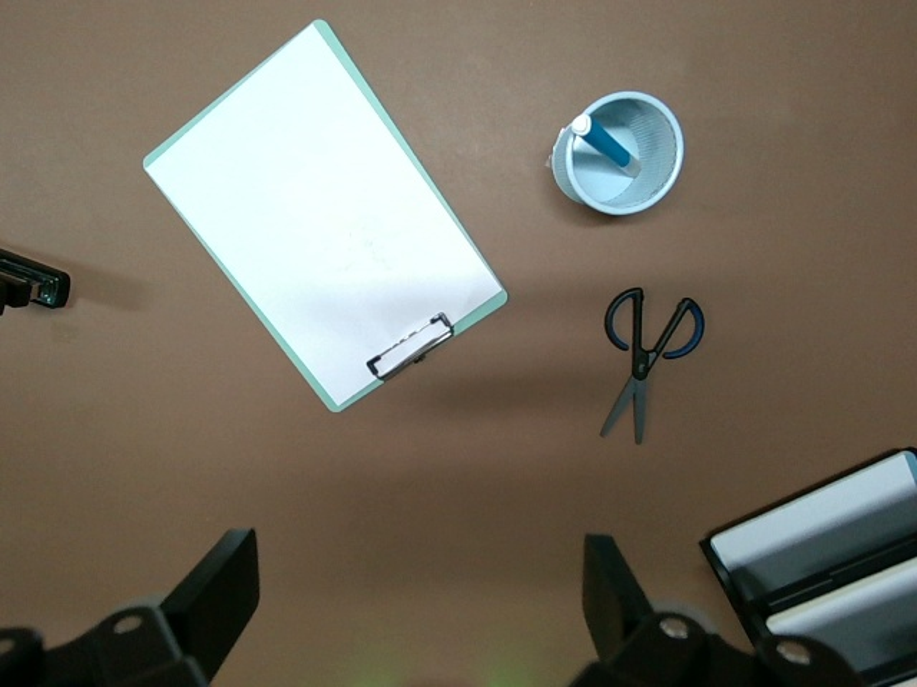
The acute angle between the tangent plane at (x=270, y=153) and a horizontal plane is 0°.
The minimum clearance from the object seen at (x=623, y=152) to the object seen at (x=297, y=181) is 3.7 inches.
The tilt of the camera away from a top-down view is 14°.
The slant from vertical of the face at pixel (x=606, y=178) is 87°.
